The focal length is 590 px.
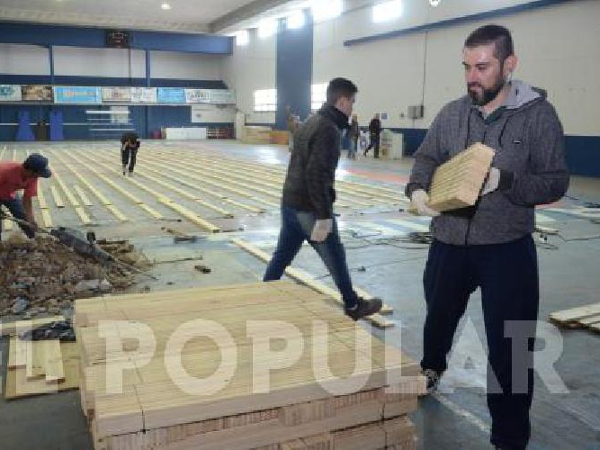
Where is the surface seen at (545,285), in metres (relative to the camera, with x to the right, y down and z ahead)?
(2.42, 0.60, 6.02)

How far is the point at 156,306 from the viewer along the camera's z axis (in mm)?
3080

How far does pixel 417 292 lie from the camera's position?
18.4 feet

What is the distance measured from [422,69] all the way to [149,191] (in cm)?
1230

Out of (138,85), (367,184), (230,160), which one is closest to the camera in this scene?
(367,184)

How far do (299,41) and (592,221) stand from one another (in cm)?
2150

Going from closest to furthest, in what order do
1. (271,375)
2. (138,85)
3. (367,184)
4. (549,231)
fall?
1. (271,375)
2. (549,231)
3. (367,184)
4. (138,85)

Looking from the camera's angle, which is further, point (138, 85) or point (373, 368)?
point (138, 85)

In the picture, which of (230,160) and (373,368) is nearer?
(373,368)

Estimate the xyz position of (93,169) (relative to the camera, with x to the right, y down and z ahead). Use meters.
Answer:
(-5.93, -1.59, 16.70)

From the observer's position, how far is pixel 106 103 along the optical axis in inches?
1341

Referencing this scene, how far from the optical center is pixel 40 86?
31.9 m

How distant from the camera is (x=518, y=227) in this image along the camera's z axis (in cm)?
274

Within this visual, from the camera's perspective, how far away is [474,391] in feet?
12.0

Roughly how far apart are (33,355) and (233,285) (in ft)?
5.05

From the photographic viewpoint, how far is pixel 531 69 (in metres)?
16.8

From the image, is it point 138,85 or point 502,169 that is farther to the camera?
point 138,85

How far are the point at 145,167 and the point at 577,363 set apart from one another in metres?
15.2

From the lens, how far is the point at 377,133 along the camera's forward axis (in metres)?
22.1

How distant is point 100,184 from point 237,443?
12358mm

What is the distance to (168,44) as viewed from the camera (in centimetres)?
3436

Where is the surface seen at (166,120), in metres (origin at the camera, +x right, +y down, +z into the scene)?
(-8.32, -6.56, 36.70)

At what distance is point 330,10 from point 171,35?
1242 centimetres
